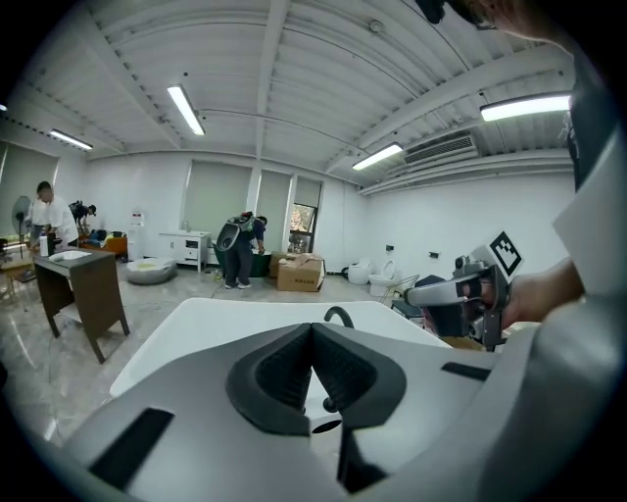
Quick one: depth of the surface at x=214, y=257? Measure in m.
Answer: about 3.13 m
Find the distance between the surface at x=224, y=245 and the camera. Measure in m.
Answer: about 2.00 m
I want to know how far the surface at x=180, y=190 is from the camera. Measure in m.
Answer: about 2.59 m
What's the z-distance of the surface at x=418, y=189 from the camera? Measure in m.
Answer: about 2.69 m
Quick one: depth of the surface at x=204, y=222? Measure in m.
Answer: about 3.02 m
